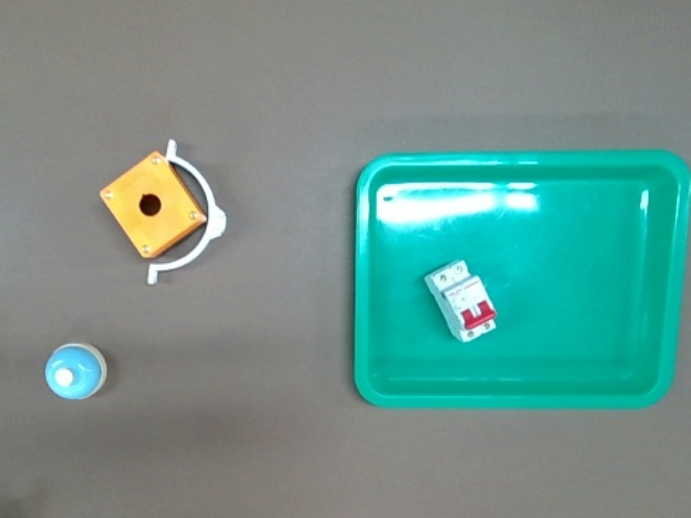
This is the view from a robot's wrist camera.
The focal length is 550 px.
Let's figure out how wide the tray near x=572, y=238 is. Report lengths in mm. about 334 millimetres
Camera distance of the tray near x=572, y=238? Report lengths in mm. about 576 millimetres
